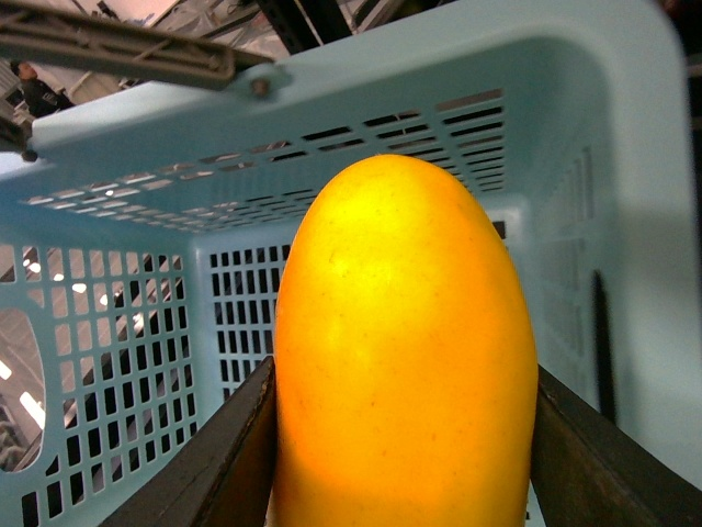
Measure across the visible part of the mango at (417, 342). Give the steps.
Physical span ≈ 4.9 cm
Edge pixels: (274, 338), (534, 347)
Span in pixels = sqrt((534 - 274)^2 + (347 - 338)^2) = 260 px
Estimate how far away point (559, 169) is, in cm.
19.0
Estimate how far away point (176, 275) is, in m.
0.391
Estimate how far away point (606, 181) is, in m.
0.127
